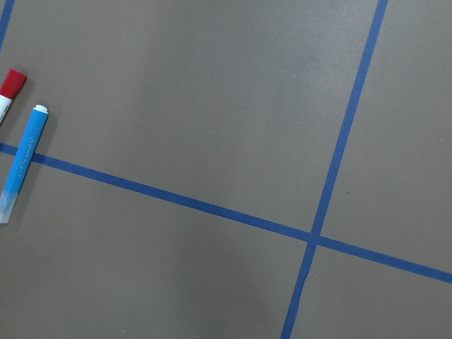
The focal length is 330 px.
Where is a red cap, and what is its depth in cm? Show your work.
Location: (15, 79)
Endpoints: (6, 96), (19, 72)
Apparent span = √((19 − 6)² + (96 − 72)²) = 27 px
True span ≈ 3.0 cm
Depth = focal length × true span ÷ apparent span = 330 × 3.0 ÷ 27 = 36.7 cm
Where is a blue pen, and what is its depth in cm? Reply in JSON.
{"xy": [38, 116], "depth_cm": 34.9}
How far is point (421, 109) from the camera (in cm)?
34.6
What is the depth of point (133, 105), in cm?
35.8
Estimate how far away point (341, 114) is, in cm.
35.0
